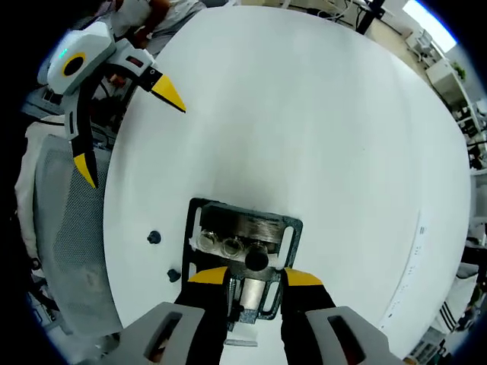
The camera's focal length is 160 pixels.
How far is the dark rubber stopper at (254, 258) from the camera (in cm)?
12.5
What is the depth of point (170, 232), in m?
0.191
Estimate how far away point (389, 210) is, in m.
0.181
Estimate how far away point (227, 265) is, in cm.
14.3
